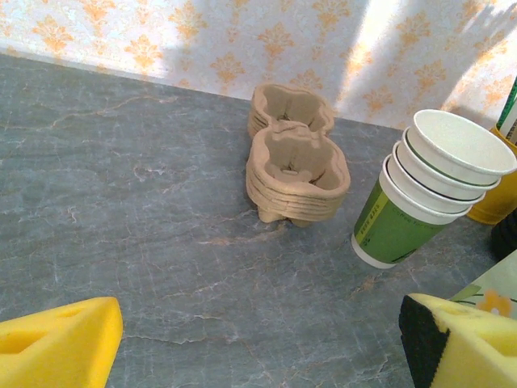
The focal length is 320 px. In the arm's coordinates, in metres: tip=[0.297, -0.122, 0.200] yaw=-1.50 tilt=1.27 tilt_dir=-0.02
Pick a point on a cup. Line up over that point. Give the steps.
Cup: at (393, 225)
Where the gripper would land: below the image
Error right in the image ≈ 0.164 m
Error up in the image ≈ 0.158 m
Image right, in the arm's axes = (cos(yaw), sin(yaw)) = (cos(-1.50), sin(-1.50)) = (0.071, -0.997)
Image up, in the arm's axes = (-sin(yaw), cos(yaw)) = (0.997, 0.071)
Move = error right * image right + error up * image up = 0.164 * (0.071, -0.997) + 0.158 * (0.997, 0.071) = (0.169, -0.152) m
Target = tip + move = (0.297, -0.122) + (0.169, -0.152) = (0.466, -0.274) m
Distance to move = sqrt(0.169^2 + (-0.152)^2) = 0.227 m
Lined up before the move (within 0.02 m)? 0.227 >= 0.02, so no
